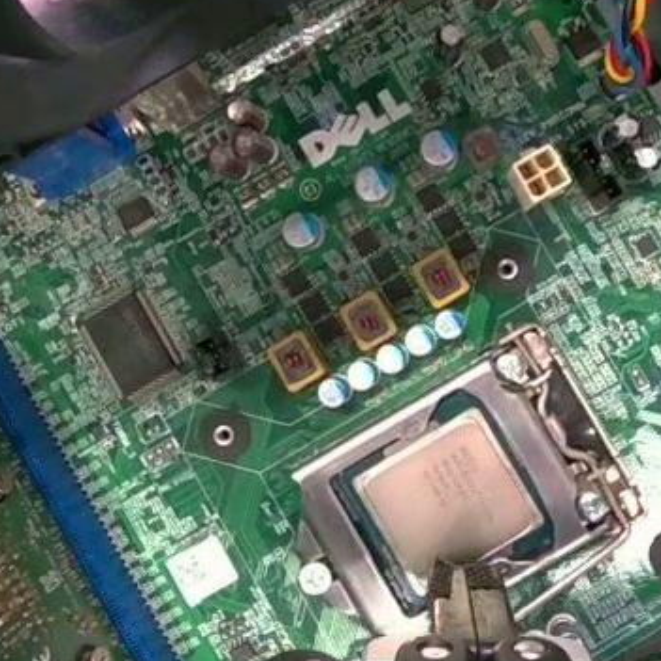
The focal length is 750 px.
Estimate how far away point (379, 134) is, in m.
0.174
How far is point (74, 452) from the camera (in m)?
0.171
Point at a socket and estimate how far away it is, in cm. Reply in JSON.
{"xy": [560, 405], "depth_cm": 16.8}
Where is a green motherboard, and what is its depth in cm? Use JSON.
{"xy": [635, 275], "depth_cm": 17.2}
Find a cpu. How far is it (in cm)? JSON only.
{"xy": [456, 498], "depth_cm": 16.4}
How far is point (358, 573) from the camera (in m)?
0.166
